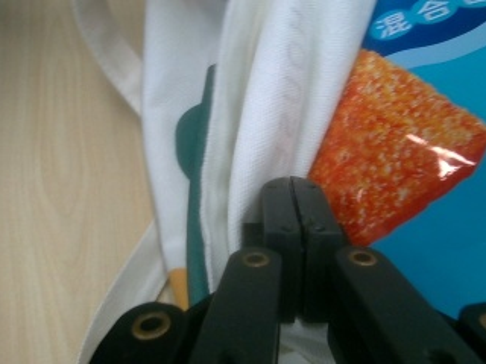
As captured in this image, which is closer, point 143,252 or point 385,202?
point 385,202

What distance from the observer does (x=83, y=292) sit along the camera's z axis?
18.2cm

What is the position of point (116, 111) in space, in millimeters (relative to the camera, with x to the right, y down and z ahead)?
(-85, -48, 227)

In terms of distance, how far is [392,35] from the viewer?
4.75 inches

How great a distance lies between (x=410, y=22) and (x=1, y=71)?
0.905 ft

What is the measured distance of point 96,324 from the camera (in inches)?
6.77

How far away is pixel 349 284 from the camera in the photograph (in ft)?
0.199

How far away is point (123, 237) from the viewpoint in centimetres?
19.2

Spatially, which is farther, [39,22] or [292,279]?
[39,22]

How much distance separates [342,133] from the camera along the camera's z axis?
0.111 meters

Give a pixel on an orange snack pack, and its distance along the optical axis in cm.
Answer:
[392, 160], 10.1 cm

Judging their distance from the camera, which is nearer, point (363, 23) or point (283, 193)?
point (283, 193)

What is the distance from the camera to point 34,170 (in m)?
0.215

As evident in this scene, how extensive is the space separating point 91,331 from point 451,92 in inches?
7.50

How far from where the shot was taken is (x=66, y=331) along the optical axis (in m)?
0.175

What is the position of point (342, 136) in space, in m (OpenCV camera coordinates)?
(0.035, -0.016, 0.114)

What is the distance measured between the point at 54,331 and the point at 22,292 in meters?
0.030

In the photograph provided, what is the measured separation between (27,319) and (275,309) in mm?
180
